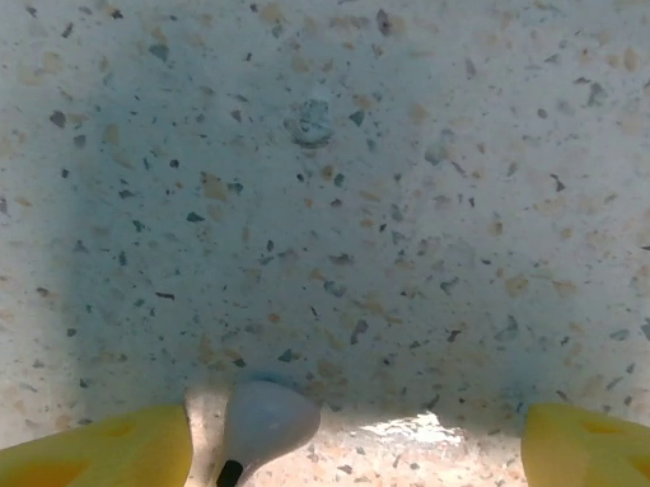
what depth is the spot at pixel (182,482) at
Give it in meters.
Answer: 0.093 m.
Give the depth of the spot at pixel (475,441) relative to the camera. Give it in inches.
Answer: 3.8 in.
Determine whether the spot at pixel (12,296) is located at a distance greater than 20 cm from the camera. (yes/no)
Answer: No.
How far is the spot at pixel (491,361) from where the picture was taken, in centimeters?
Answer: 9.1 cm.
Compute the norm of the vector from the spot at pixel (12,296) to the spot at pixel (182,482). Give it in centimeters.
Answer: 4.5 cm.
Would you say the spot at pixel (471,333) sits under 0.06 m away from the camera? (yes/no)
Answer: No.
